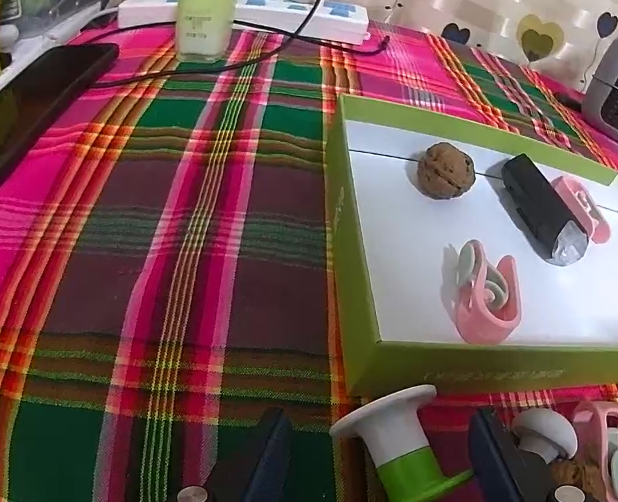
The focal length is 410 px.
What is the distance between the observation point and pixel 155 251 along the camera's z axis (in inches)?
6.38

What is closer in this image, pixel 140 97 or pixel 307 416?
pixel 307 416

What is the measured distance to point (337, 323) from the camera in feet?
0.493

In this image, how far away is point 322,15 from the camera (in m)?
0.350

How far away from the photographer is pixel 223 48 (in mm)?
295

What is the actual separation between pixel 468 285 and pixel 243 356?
0.091m

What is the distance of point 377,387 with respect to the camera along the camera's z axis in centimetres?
12.5

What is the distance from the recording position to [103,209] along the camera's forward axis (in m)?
0.175

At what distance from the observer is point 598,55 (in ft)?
1.509

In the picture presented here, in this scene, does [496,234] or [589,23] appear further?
[589,23]

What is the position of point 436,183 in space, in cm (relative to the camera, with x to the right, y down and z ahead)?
(6.4, -3.6, 20.1)

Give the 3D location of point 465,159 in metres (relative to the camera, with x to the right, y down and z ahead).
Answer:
(0.079, -0.050, 0.199)

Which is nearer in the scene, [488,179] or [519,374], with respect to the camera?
[519,374]

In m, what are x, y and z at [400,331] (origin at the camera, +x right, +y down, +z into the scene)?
(0.035, 0.031, 0.151)

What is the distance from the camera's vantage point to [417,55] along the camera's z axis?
0.389 metres

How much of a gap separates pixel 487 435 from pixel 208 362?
3.60 inches

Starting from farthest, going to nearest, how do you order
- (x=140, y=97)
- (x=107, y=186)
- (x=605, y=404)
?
(x=140, y=97)
(x=107, y=186)
(x=605, y=404)

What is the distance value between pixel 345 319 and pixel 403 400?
4.5cm

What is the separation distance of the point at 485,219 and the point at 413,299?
0.079m

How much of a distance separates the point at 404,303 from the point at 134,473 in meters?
0.119

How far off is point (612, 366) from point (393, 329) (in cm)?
9.5

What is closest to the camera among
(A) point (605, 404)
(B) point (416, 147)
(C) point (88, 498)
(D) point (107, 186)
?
(C) point (88, 498)

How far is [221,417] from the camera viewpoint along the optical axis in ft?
0.396
